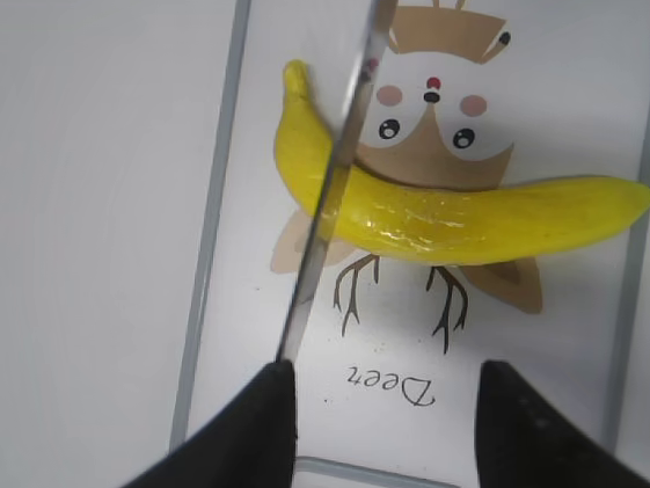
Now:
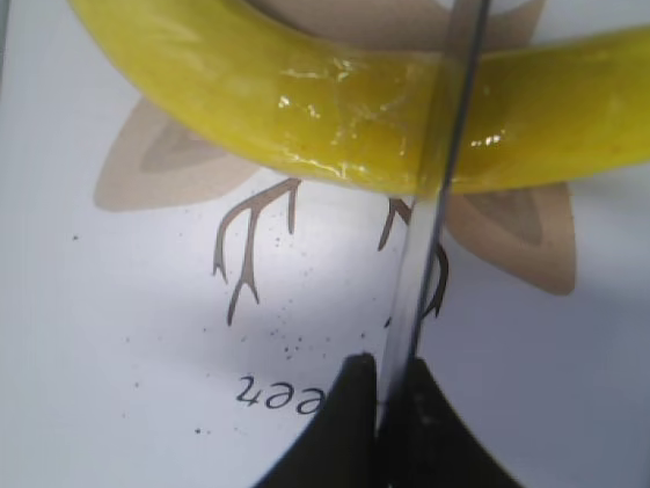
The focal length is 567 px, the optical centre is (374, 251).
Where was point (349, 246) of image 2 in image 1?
[409, 289]
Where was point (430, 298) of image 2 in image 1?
[457, 318]
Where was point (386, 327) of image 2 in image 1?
[433, 336]
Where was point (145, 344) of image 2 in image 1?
[295, 349]
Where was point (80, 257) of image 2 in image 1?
[261, 300]
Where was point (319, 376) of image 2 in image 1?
[394, 366]
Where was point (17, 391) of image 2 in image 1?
[224, 378]
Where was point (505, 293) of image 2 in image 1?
[502, 314]
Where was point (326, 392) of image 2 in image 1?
[398, 376]
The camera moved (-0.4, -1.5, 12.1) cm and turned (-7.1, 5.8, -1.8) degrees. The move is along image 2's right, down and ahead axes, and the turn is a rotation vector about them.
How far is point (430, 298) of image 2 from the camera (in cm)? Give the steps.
Match in image 1: (457, 318)
Lens distortion: small
Corrected for the turn = (457, 318) rotated by (7.1, -5.8, 1.8) degrees = (398, 249)
Disparity in y = 249 - 298 = -49 px
Pixels from centre = 249 - 251 = -2 px
Depth = (focal length × move down - pixels from centre × move ahead) / disparity = (567 × (-1.5) - (-2) × 12.1) / (-49) = (-850.5 - (-24.2)) / (-49) = -826.3 / (-49) = 16.9 cm
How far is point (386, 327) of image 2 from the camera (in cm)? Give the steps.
Match in image 1: (433, 336)
Lens distortion: small
Corrected for the turn = (433, 336) rotated by (7.1, -5.8, 1.8) degrees = (373, 266)
Disparity in y = 266 - 327 = -61 px
Pixels from centre = 266 - 251 = 15 px
Depth = (focal length × move down - pixels from centre × move ahead) / disparity = (567 × (-1.5) - 15 × 12.1) / (-61) = (-850.5 - 181.5) / (-61) = -1032 / (-61) = 16.9 cm
